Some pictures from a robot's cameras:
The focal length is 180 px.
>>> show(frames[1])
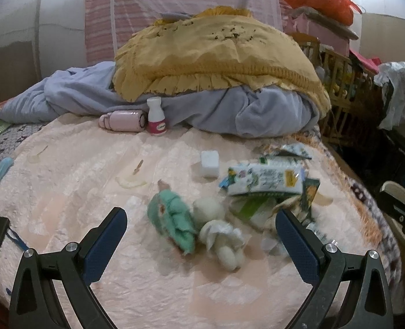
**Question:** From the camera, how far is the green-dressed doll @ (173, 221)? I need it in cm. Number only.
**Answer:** 24.4

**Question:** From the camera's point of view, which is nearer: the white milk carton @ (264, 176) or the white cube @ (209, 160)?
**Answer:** white milk carton

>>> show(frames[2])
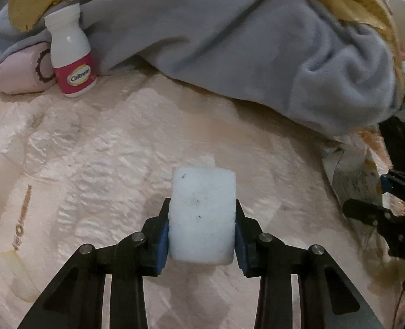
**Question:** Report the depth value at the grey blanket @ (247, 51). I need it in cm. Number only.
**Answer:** 12.4

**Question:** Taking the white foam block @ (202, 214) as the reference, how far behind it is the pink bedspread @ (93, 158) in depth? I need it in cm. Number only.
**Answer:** 2.7

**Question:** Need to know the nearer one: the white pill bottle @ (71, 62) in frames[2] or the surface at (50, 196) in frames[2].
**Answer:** surface at (50, 196) in frames[2]

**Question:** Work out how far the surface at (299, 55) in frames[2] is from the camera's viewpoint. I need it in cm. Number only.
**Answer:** 10.9

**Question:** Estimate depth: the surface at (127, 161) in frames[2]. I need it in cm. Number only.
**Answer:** 12.6

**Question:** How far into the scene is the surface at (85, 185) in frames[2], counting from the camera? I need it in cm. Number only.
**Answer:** 11.4

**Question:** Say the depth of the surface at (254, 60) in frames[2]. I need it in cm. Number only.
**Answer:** 12.7

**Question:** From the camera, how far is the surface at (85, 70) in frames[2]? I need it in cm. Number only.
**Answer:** 14.3

